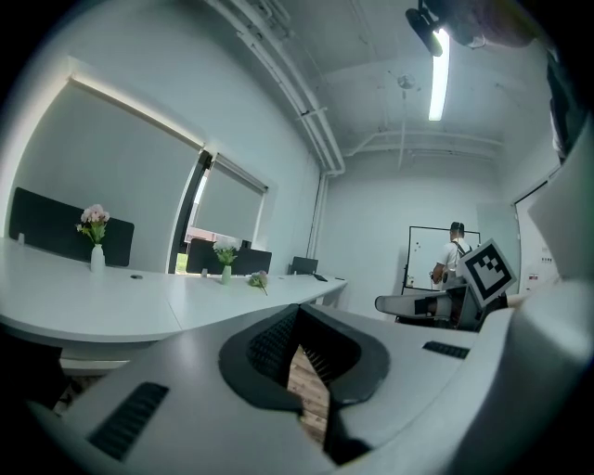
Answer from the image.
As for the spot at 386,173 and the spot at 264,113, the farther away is the spot at 386,173.
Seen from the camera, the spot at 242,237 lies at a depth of 1.41 m.
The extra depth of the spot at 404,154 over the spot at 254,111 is 1.05 m.
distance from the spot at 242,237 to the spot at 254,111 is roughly 1.30 m
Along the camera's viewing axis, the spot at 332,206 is 2.61 m out.
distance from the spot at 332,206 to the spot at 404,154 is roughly 1.85 m
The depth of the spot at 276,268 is 1.64 m.
